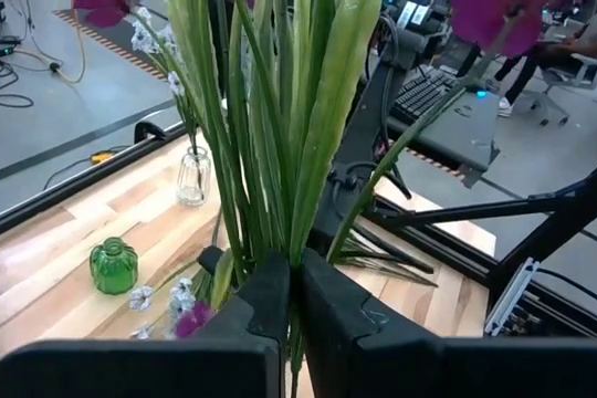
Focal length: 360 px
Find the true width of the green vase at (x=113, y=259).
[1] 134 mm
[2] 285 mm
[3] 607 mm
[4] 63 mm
[4] 63 mm
